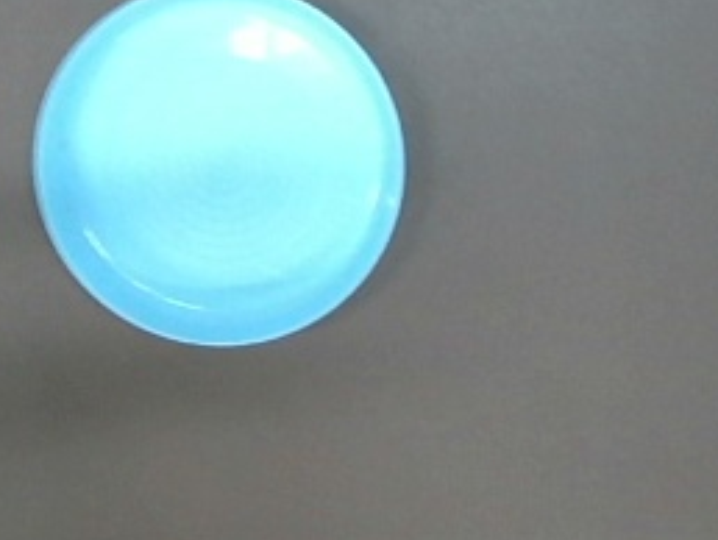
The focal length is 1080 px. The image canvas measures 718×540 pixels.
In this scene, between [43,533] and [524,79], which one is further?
[43,533]

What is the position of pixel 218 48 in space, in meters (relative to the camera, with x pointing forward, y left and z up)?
(0.540, 0.072, 0.113)

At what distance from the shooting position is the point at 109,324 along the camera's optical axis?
56.9cm

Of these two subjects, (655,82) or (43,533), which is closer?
(655,82)

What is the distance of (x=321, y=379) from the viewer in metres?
0.579

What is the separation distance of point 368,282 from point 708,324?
0.595ft

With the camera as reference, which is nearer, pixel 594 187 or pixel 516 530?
pixel 594 187

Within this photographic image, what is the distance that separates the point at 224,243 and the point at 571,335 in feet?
0.623

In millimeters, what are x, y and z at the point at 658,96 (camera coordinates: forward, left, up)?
(554, -153, 90)

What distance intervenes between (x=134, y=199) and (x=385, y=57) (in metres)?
0.148

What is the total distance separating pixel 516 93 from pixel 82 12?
0.225 meters

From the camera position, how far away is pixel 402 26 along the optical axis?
0.543 meters

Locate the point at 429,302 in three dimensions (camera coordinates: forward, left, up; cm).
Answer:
(57.2, -3.7, -1.6)

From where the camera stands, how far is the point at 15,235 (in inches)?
21.93

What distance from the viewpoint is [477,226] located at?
56.5 cm

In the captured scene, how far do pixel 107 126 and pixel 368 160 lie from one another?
13.6 cm

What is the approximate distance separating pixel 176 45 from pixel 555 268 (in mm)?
228

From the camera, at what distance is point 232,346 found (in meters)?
0.572

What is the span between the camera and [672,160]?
0.561m

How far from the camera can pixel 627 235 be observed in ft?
1.864

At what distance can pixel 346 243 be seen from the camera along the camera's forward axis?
561mm
